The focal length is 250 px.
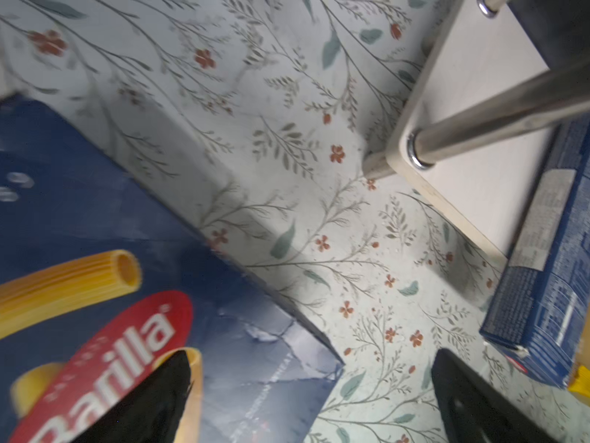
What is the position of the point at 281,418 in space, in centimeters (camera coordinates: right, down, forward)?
(-0.7, 10.2, 13.8)

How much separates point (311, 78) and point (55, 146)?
7.35 inches

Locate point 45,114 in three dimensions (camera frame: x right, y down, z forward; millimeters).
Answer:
(-100, -40, 106)

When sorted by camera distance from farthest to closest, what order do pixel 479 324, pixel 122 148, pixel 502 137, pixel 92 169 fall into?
pixel 479 324 > pixel 122 148 > pixel 502 137 > pixel 92 169

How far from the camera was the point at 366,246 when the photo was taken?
237 mm

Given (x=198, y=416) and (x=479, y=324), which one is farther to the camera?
(x=479, y=324)

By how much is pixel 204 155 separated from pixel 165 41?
80 millimetres

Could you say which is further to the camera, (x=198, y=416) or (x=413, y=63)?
(x=413, y=63)

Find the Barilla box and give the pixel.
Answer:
(53, 215)

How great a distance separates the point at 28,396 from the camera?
0.332 ft

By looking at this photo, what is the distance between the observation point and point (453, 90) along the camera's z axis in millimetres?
193

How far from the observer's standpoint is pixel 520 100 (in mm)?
113

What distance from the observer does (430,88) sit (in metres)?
0.185

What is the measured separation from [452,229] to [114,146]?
326mm

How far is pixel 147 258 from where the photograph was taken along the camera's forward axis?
0.115 meters

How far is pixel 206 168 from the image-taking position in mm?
193

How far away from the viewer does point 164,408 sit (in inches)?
3.25

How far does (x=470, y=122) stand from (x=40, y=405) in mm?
236
